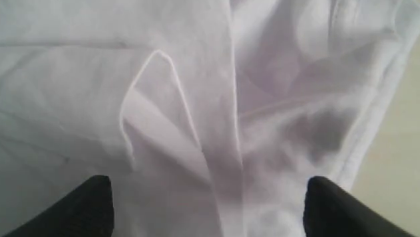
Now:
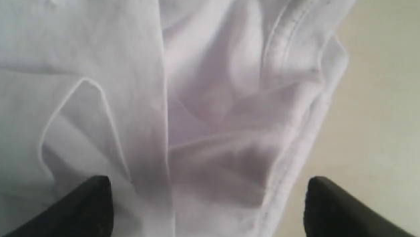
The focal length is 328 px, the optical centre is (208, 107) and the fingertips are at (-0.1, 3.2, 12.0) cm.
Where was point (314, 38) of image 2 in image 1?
out of view
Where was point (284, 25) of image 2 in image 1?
out of view
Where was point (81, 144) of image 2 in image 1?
[154, 116]
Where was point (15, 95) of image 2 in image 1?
[94, 69]
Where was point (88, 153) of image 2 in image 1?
[161, 124]
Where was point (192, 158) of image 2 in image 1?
[262, 124]
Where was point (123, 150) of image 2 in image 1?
[193, 120]
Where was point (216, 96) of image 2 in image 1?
[280, 65]
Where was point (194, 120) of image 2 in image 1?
[256, 90]
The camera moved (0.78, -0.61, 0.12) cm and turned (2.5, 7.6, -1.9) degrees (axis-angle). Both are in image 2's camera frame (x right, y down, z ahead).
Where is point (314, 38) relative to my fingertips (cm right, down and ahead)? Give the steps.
Match in image 1: out of view, so can't triangulate
Depth ≈ 14.4 cm
Right of the camera = (x - centre x) × depth / focal length = (314 - 208) × 14.4 / 328 = 4.7 cm
Down from the camera = (y - centre y) × depth / focal length = (38 - 107) × 14.4 / 328 = -3.0 cm
Offset = (right, down, depth) - fingertips = (4.7, -3.0, 14.4) - (-0.1, 3.2, 12.0) = (4.8, -6.2, 2.4) cm
If I closed now, would that point be between the fingertips? no
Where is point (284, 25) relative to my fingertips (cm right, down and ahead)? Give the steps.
Match in image 1: out of view, so can't triangulate
Depth ≈ 13.9 cm
Right of the camera = (x - centre x) × depth / focal length = (284 - 208) × 13.9 / 328 = 3.2 cm
Down from the camera = (y - centre y) × depth / focal length = (25 - 107) × 13.9 / 328 = -3.5 cm
Offset = (right, down, depth) - fingertips = (3.2, -3.5, 13.9) - (-0.1, 3.2, 12.0) = (3.3, -6.7, 1.9) cm
If I closed now, would that point be between the fingertips? no
